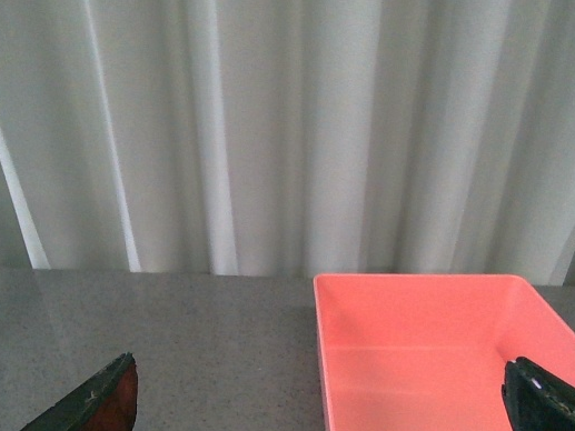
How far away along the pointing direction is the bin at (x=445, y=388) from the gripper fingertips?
279 mm
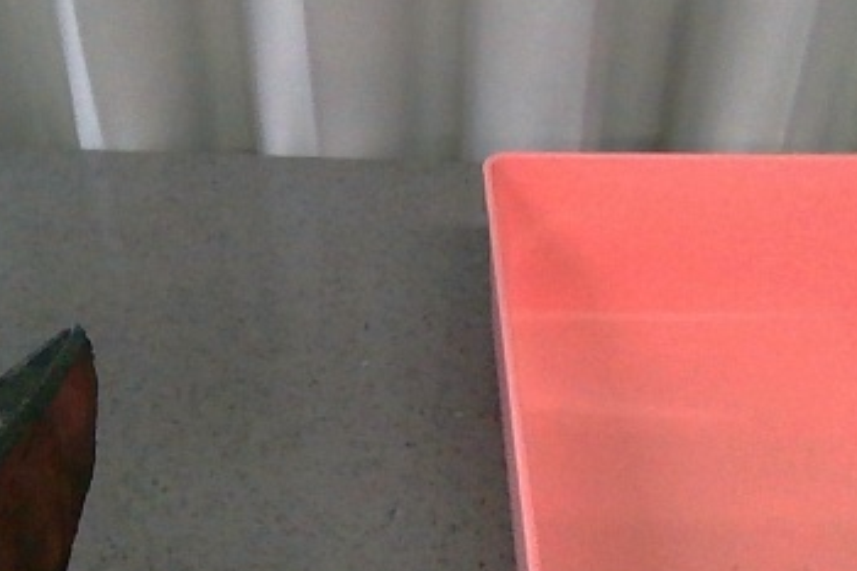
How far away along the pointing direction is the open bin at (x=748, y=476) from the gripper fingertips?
233 mm
